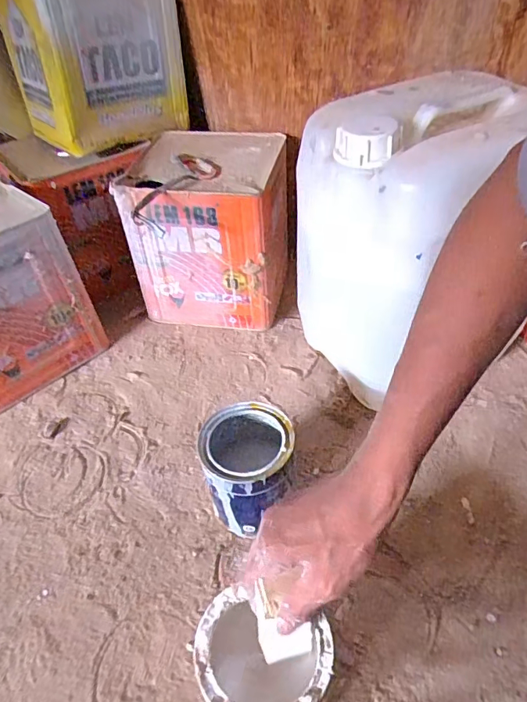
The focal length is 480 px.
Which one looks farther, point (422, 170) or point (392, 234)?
point (392, 234)

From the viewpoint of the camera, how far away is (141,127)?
87.9 cm

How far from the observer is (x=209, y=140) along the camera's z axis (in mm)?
859

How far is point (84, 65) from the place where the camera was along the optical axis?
2.539 ft

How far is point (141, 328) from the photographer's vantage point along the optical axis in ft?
2.868

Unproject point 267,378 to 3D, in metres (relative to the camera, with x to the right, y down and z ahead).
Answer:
(0.006, 0.045, 0.770)

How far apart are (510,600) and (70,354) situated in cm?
70.7

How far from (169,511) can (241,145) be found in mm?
621

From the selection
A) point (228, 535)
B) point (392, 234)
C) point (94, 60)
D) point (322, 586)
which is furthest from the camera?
point (94, 60)

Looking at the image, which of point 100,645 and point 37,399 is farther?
point 37,399

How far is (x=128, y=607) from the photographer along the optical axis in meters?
0.529

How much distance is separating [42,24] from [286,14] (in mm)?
365

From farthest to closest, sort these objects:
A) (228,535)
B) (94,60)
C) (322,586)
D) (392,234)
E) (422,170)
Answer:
(94,60) → (228,535) → (392,234) → (422,170) → (322,586)

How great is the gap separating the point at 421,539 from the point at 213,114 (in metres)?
0.828

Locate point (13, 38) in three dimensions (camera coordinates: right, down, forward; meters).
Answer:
(-0.432, -0.540, 0.825)

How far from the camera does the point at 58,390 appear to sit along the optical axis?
787 mm

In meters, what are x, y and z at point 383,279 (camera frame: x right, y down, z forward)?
(0.138, -0.082, 0.547)

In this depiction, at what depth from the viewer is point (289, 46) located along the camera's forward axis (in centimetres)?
75.5

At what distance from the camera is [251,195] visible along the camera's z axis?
69.0cm

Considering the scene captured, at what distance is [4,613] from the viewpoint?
1.775ft

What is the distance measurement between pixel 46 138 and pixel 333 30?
22.06 inches

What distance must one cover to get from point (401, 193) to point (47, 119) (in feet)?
2.321

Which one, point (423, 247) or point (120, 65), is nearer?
point (423, 247)
